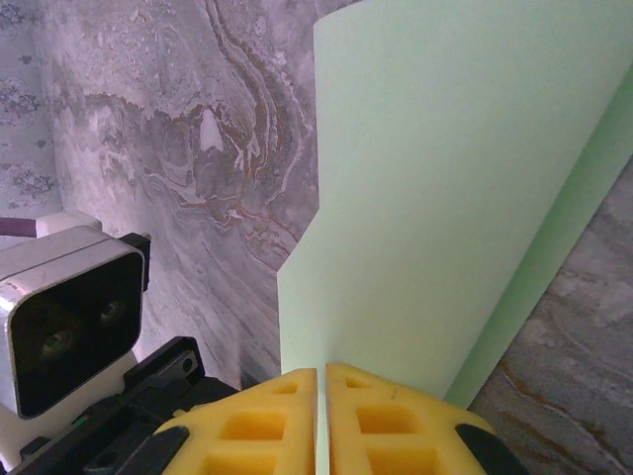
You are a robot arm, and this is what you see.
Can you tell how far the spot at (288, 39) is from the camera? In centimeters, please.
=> 11.5 cm.
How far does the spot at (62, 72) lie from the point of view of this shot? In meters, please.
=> 0.404 m.
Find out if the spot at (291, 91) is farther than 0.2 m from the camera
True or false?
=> False.
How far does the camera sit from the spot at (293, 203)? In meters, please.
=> 0.127 m.
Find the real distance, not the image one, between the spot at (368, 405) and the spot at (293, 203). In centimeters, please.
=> 7.2 cm.
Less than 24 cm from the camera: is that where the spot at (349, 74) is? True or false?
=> True.
